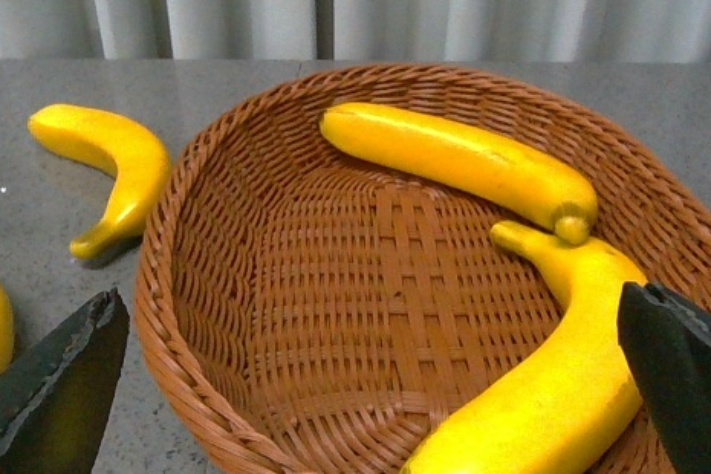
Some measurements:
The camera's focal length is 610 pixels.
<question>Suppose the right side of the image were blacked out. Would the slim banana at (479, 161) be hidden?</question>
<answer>Yes.</answer>
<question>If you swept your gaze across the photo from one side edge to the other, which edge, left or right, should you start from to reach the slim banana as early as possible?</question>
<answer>Right.</answer>
